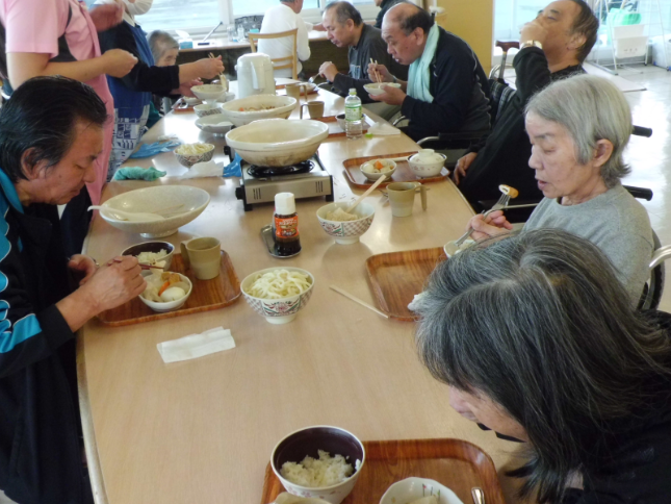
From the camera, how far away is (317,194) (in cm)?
206

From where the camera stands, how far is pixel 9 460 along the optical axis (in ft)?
4.60

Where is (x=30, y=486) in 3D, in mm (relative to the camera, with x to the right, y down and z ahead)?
(-656, 505, 1391)

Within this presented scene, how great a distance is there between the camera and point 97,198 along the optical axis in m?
2.24

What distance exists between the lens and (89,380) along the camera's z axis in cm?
123

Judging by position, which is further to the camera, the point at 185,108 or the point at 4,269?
the point at 185,108

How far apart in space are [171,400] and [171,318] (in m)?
0.31

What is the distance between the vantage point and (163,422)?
43.8 inches

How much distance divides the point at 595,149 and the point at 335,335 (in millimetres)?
768

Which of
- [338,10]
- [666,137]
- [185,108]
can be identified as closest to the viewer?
[185,108]

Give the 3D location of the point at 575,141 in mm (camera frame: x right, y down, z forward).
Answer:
(577, -266, 1538)

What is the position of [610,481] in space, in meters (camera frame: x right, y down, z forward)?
(0.31, 0.26, 0.72)

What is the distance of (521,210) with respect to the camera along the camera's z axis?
2.50m

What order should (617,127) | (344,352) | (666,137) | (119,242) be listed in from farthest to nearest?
1. (666,137)
2. (119,242)
3. (617,127)
4. (344,352)

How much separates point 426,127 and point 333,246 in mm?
1588

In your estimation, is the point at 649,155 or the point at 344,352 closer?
the point at 344,352

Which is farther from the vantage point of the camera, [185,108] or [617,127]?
[185,108]

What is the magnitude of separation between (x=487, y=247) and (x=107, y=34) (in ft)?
8.40

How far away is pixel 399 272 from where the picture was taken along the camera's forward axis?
1.61 metres

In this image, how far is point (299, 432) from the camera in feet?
3.21

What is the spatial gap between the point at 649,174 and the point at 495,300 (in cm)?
436

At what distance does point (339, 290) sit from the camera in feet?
4.99

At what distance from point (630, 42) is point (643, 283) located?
775 cm
